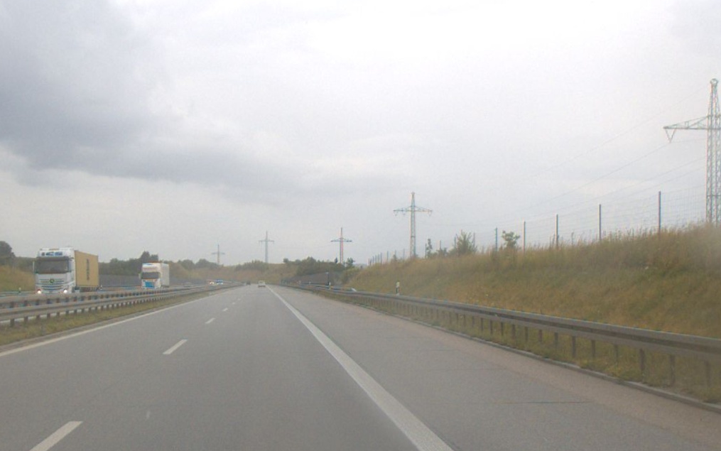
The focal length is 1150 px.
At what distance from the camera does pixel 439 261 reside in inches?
2415

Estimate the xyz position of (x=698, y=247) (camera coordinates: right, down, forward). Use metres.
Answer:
(7.53, 0.47, 26.14)

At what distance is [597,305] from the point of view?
27736mm

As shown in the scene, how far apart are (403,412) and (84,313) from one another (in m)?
37.4

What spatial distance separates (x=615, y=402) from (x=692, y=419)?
1662mm

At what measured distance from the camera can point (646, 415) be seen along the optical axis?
1332cm

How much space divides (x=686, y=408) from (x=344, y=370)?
6.59 meters

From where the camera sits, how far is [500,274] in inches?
1734

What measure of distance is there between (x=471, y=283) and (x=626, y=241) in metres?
15.9

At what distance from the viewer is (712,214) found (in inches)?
1116

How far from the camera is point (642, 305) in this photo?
80.6 ft

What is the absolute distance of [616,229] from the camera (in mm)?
36457

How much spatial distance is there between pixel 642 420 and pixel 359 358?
10280 millimetres

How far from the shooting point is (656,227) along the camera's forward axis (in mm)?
31354

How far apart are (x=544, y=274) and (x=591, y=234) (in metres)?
1.93

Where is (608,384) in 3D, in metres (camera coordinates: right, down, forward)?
(3.87, 2.38, 18.14)

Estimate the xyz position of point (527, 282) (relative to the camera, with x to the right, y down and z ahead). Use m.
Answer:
(5.46, 1.79, 38.03)

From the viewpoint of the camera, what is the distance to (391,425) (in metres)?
12.3
